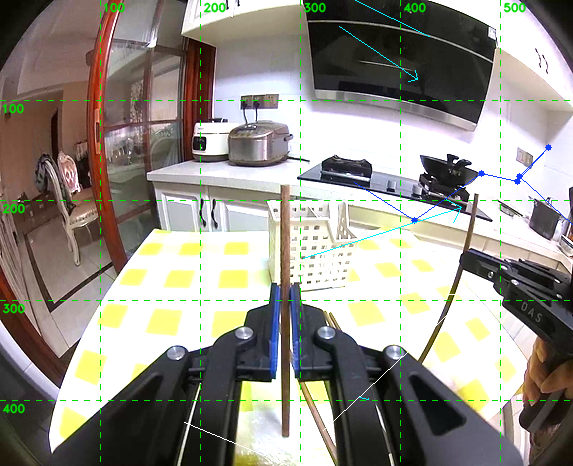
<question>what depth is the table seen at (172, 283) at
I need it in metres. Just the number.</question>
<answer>0.389</answer>
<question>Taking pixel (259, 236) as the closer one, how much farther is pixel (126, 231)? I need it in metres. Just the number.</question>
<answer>0.449</answer>
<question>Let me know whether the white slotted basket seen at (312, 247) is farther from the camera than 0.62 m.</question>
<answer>no</answer>
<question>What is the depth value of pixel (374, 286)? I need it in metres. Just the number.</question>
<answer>0.418</answer>
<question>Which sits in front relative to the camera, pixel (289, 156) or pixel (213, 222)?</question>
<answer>pixel (213, 222)</answer>
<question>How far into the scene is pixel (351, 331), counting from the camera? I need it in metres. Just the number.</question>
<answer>0.316</answer>
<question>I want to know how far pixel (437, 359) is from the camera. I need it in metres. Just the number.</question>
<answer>0.248</answer>
